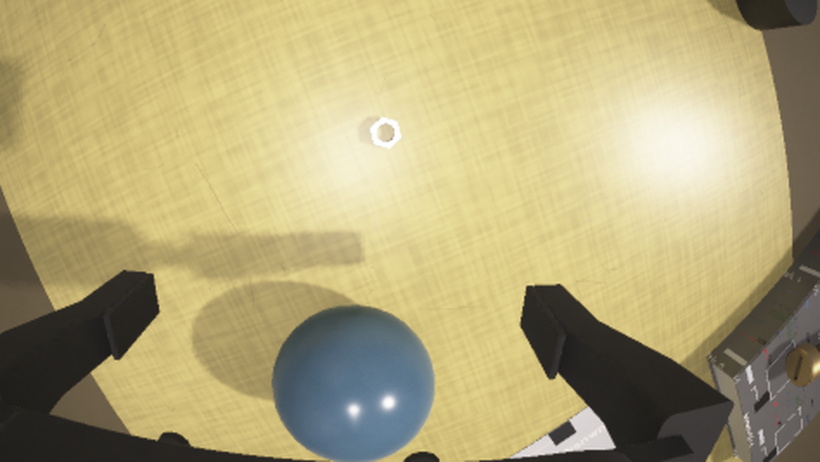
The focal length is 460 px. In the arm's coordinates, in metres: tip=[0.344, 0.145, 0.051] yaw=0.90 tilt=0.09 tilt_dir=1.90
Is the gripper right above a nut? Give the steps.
Nut: pixel (395, 135)
Where the gripper would land: (339, 247)
Gap right in the image: about 0.019 m
Gap up in the image: about 0.042 m
Image right, in the arm's axes = (cos(yaw), sin(yaw)) = (cos(0.90), sin(0.90)) = (0.622, 0.783)
Image up, in the arm's axes = (-sin(yaw), cos(yaw)) = (-0.783, 0.622)
Move = gap right * image right + gap up * image up = 0.019 * (0.622, 0.783) + 0.042 * (-0.783, 0.622) = (-0.021, 0.041) m
New position = tip + move = (0.344, 0.145) + (-0.021, 0.041) = (0.323, 0.186) m
Length of the move = sqrt((-0.021)^2 + 0.041^2) = 0.046 m
Lined up (within 0.02 m)? 0.046 >= 0.02, so no
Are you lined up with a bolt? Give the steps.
Bolt: pixel (808, 359)
Where the gripper would land: (339, 247)
Gap right in the image: about 0.236 m
Gap up in the image: about -0.054 m
Image right, in the arm's axes = (cos(yaw), sin(yaw)) = (cos(0.90), sin(0.90)) = (0.622, 0.783)
Image up, in the arm's axes = (-sin(yaw), cos(yaw)) = (-0.783, 0.622)
Move = gap right * image right + gap up * image up = 0.236 * (0.622, 0.783) + (-0.054) * (-0.783, 0.622) = (0.189, 0.151) m
New position = tip + move = (0.344, 0.145) + (0.189, 0.151) = (0.533, 0.296) m
Length of the move = sqrt(0.189^2 + 0.151^2) = 0.242 m
Lined up (within 0.02 m)? 0.242 >= 0.02, so no
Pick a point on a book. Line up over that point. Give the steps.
Book: pixel (810, 312)
Where the gripper would land: (339, 247)
Gap right in the image: about 0.251 m
Gap up in the image: about -0.037 m
Image right, in the arm's axes = (cos(yaw), sin(yaw)) = (cos(0.90), sin(0.90)) = (0.622, 0.783)
Image up, in the arm's axes = (-sin(yaw), cos(yaw)) = (-0.783, 0.622)
Move = gap right * image right + gap up * image up = 0.251 * (0.622, 0.783) + (-0.037) * (-0.783, 0.622) = (0.185, 0.174) m
New position = tip + move = (0.344, 0.145) + (0.185, 0.174) = (0.529, 0.319) m
Length of the move = sqrt(0.185^2 + 0.174^2) = 0.254 m
Lined up before moving (within 0.02 m)? 0.254 >= 0.02, so no
